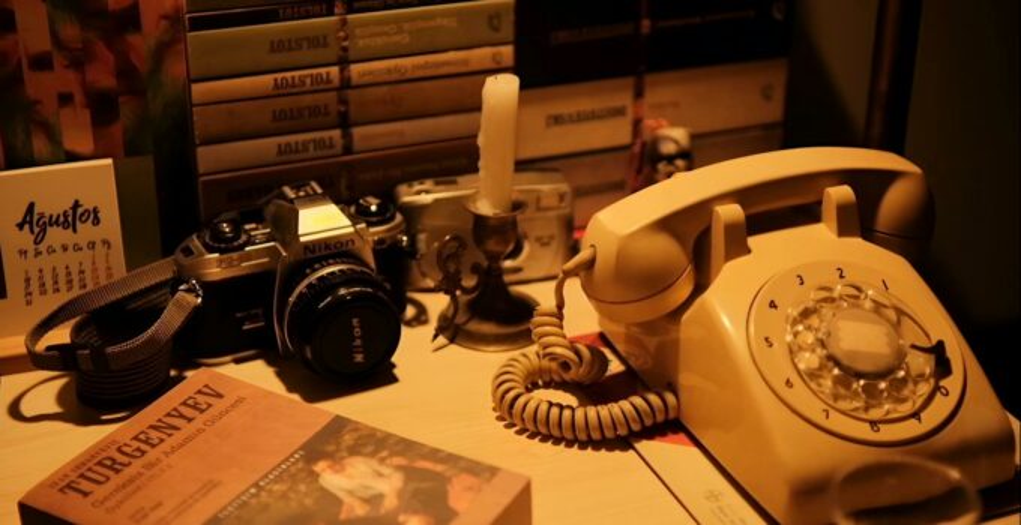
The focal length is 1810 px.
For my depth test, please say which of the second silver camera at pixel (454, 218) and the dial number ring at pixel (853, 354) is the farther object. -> the second silver camera
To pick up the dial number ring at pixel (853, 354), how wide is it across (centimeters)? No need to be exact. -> approx. 12 cm
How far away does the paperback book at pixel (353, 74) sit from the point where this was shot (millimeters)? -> approx. 1123 mm
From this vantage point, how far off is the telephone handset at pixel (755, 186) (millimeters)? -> approx. 990 mm
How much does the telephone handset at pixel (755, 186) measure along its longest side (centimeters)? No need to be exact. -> approx. 19 cm
